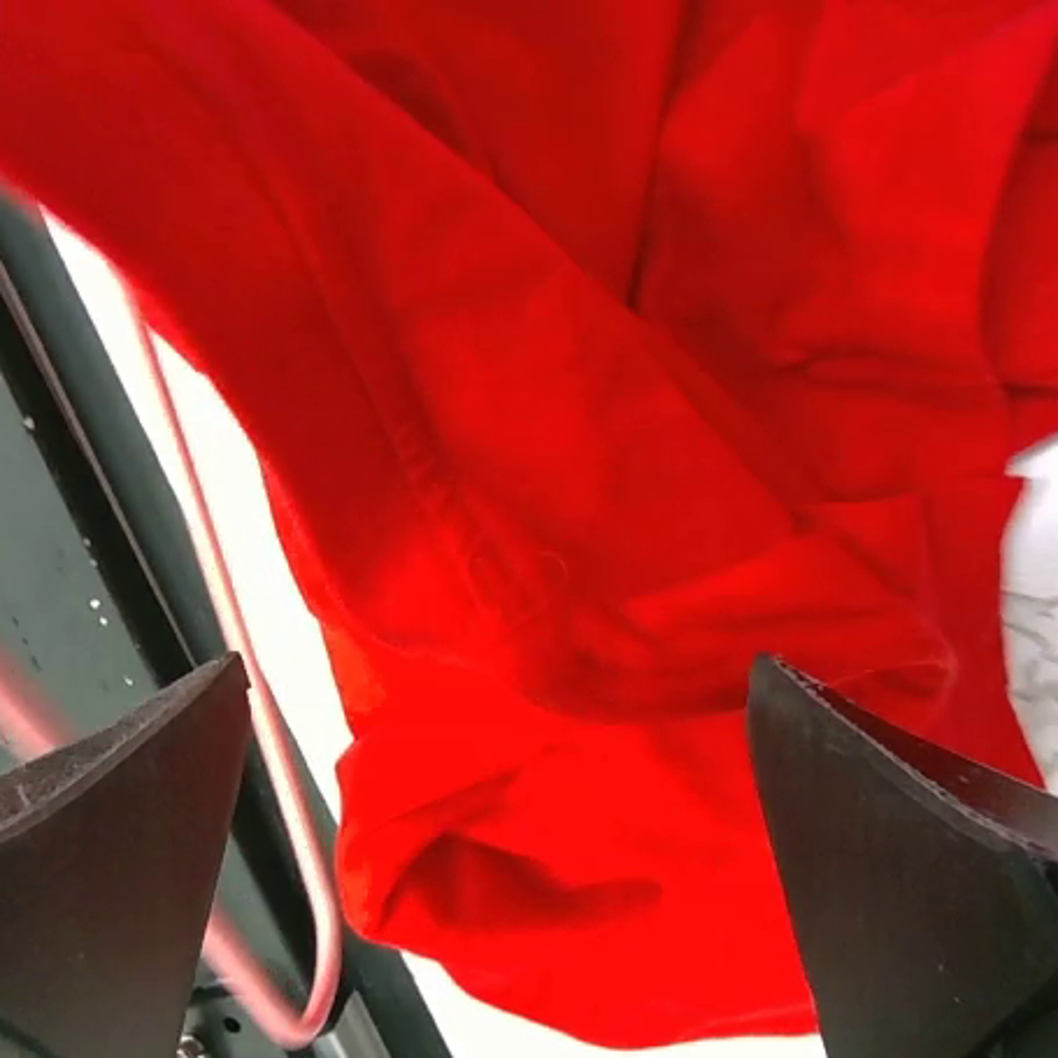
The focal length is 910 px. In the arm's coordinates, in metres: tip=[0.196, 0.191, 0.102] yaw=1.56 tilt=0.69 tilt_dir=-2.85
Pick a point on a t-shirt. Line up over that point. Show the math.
T-shirt: at (652, 466)
Spot straight below the gripper: (505, 674)
Error right in the picture ≈ 0.023 m
Error up in the picture ≈ 0.034 m
Picture right, in the arm's axes = (cos(yaw), sin(yaw)) = (cos(1.56), sin(1.56)) = (0.011, 1.000)
Picture up, in the arm's axes = (-sin(yaw), cos(yaw)) = (-1.000, 0.011)
Move = error right × picture right + error up × picture up = 0.023 × (0.011, 1.000) + 0.034 × (-1.000, 0.011) = (-0.034, 0.023) m
Target = tip + move = (0.196, 0.191) + (-0.034, 0.023) = (0.162, 0.214) m
Distance to move = √((-0.034)² + 0.023²) = 0.041 m
Lined up before the move (within 0.02 m)? 0.041 ≥ 0.02, so no
